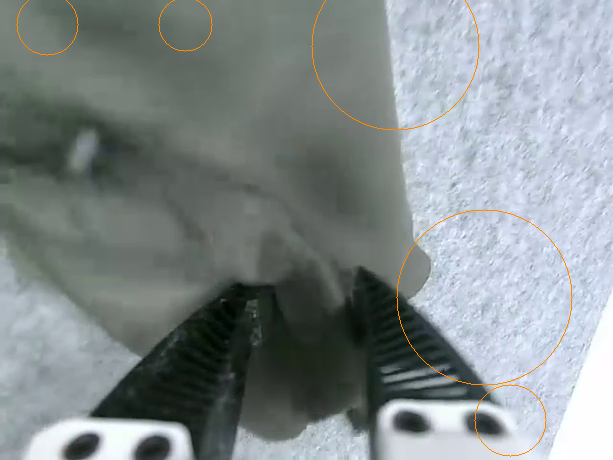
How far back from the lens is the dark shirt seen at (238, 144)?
5.2 in
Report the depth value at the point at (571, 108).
8.1 in
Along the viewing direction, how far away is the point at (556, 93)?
7.8 in
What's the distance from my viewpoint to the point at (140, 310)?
5.5 in
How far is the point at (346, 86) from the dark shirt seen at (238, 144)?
1.5 in
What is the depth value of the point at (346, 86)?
5.3 in
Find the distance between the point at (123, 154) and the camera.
4.8 in
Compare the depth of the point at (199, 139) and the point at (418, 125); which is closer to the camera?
the point at (199, 139)
